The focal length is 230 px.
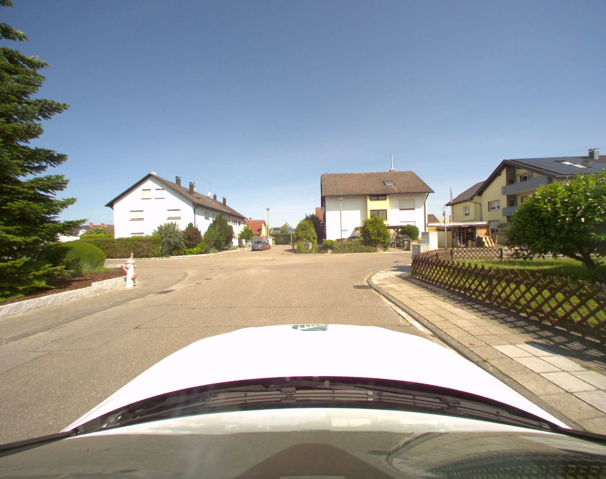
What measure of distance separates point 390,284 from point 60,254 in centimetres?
1384

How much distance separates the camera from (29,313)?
16.8 feet

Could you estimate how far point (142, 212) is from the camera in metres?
28.9

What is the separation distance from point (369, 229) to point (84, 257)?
64.1 ft

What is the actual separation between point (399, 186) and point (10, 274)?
3105 cm

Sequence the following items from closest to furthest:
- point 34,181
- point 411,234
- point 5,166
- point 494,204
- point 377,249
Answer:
point 5,166 < point 34,181 < point 377,249 < point 411,234 < point 494,204

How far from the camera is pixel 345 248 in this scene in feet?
71.4

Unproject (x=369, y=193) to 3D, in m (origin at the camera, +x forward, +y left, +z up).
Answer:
(27.73, -7.65, 5.36)

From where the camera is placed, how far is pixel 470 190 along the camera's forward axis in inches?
1577

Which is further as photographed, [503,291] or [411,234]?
[411,234]

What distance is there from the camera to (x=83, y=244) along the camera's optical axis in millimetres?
10878

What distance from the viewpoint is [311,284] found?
7.70 meters

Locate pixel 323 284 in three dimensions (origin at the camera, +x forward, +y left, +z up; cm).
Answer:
(737, -53, -150)

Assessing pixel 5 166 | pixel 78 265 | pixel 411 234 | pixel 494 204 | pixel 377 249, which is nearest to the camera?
pixel 5 166

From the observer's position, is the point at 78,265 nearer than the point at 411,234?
Yes

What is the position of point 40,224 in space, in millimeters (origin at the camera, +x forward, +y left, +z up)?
(6032, 7095, 362)

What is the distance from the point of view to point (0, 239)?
5.22 meters

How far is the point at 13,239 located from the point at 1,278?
4.28 feet

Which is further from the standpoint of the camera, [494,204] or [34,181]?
[494,204]

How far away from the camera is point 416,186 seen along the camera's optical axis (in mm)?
28800

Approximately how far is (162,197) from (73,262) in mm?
21155

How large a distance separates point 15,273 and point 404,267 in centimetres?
1283

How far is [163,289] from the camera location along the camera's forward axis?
25.5 ft
